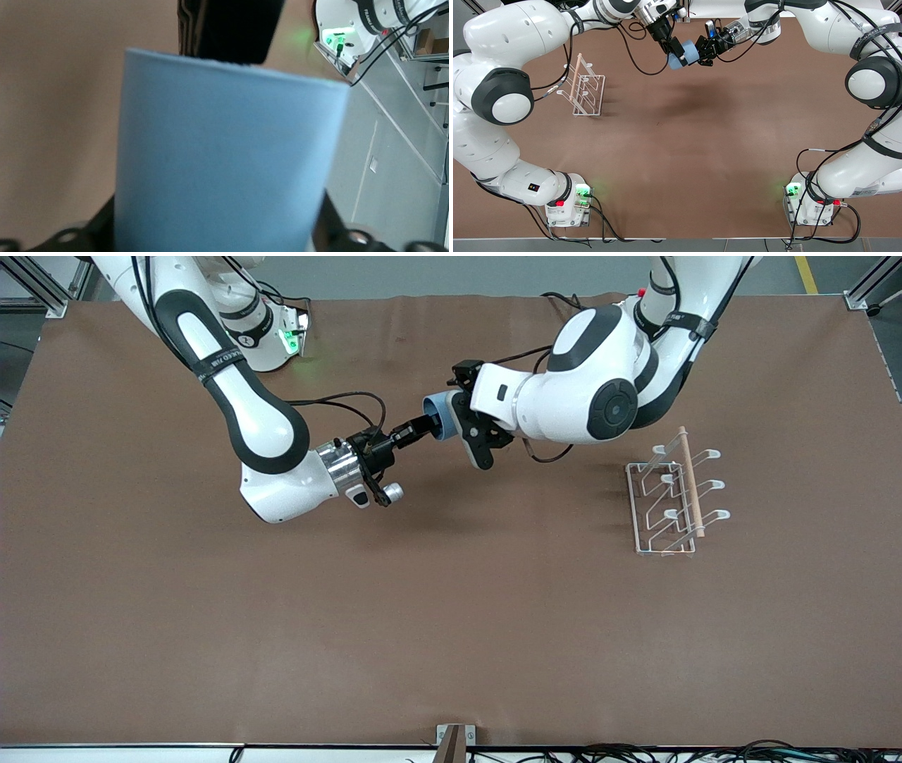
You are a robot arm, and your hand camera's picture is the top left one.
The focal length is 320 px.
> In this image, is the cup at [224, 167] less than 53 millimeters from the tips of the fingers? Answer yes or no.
no
